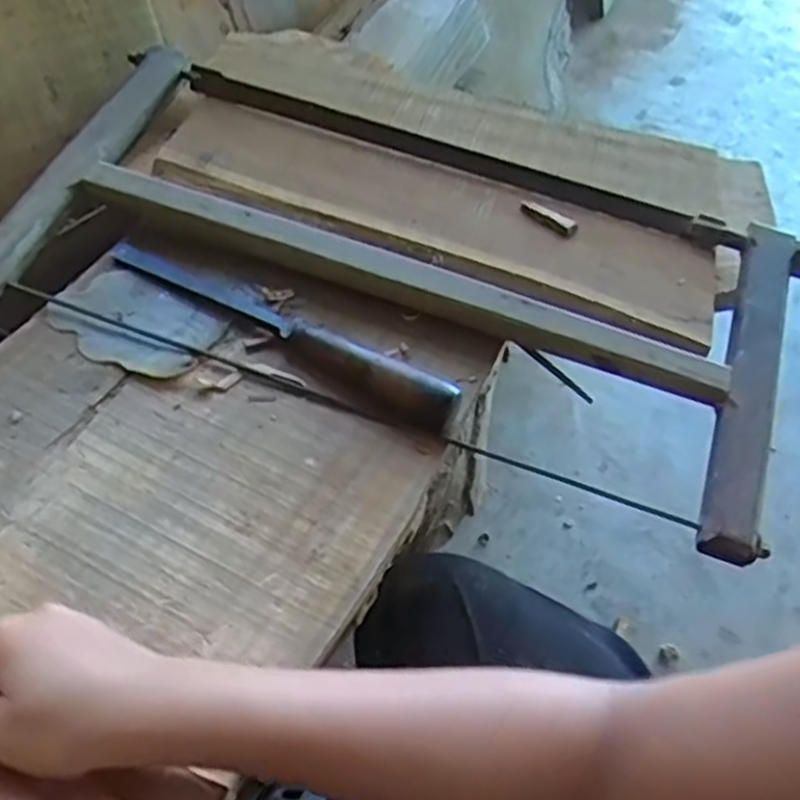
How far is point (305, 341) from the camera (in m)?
0.56
